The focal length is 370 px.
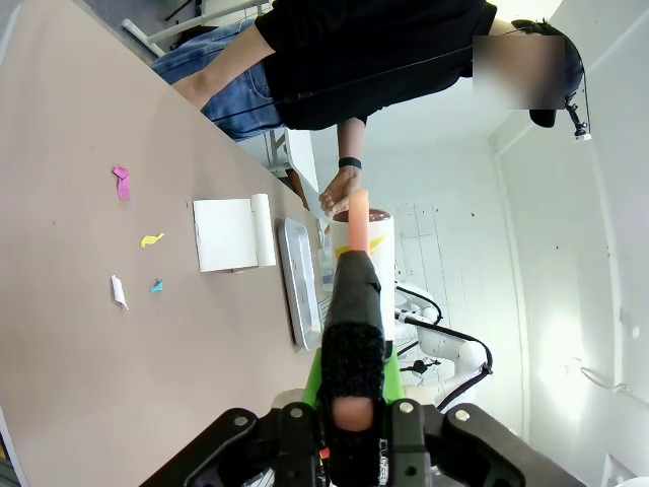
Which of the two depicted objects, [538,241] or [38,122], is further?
[538,241]

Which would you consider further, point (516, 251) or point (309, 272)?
point (516, 251)

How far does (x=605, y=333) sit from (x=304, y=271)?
228.4cm

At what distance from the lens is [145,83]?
15.42 inches

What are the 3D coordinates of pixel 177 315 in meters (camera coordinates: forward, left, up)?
(0.416, 0.178, -0.079)

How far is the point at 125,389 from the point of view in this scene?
29.3 cm

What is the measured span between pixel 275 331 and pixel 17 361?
0.626 meters

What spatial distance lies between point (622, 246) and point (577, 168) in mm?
723

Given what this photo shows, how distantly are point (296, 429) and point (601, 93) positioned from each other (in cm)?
260.3

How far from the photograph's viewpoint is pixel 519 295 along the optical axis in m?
3.785

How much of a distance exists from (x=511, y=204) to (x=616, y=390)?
2416 millimetres

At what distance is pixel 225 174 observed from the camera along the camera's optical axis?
25.14 inches

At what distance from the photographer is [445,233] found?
412.4 centimetres

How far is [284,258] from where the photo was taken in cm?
91.9

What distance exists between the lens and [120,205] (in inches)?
13.15

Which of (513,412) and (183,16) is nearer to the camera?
(183,16)

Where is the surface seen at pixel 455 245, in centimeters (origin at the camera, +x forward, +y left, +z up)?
(408.8, -150.4, 5.2)

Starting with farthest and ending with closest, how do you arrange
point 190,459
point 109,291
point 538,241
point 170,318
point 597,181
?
point 538,241
point 597,181
point 170,318
point 109,291
point 190,459

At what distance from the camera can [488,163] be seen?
4031 millimetres

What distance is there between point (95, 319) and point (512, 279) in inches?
170.17

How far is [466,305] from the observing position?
157.95 inches

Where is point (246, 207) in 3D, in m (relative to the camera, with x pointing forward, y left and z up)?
(0.533, 0.116, 0.062)

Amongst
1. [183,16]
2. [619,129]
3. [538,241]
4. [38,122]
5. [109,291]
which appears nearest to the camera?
[38,122]
